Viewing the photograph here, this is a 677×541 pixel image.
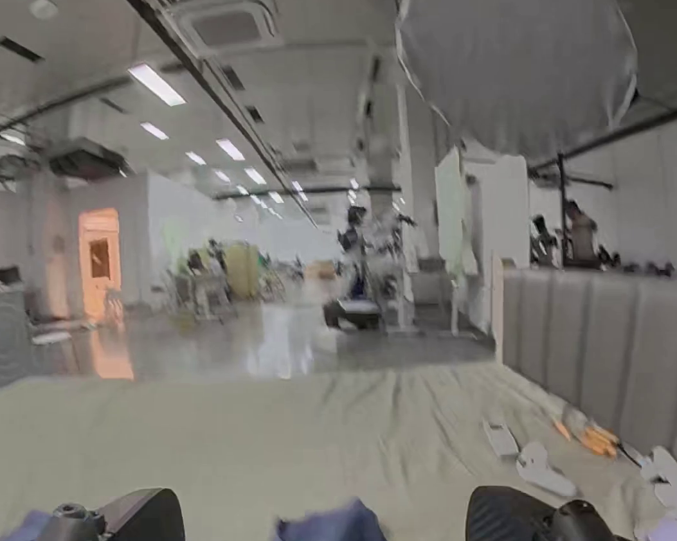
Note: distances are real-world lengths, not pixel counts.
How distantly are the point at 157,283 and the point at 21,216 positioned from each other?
354.8 centimetres

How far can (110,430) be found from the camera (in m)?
0.718

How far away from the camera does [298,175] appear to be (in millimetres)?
8172

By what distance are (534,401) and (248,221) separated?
7477mm

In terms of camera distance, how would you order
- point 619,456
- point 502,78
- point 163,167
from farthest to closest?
point 163,167
point 502,78
point 619,456

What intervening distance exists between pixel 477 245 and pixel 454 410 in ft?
11.079

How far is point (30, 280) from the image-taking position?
229.79 inches

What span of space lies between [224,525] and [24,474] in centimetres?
46.5

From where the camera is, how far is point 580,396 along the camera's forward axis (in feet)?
2.380

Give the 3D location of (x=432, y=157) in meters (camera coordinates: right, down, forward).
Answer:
(1.654, -2.038, 6.239)

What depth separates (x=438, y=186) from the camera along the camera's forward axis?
15.543ft

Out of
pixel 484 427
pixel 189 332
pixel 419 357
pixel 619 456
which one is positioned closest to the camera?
pixel 619 456

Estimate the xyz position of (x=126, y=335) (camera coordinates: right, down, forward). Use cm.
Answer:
(-311.4, 86.3, 470.2)

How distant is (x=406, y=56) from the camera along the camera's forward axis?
1228 millimetres

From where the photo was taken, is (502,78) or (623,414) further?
(502,78)

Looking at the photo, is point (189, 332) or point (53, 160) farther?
point (53, 160)

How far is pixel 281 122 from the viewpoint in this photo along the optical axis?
8.118 metres

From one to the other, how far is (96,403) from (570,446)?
4.165 ft

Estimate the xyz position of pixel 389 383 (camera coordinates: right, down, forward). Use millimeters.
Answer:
(163, 356, 1108)

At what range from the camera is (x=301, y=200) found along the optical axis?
784.2 centimetres

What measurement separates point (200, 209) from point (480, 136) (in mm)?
7497

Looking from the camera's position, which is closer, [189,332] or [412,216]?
[189,332]

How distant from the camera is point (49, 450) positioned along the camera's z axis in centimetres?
57.5
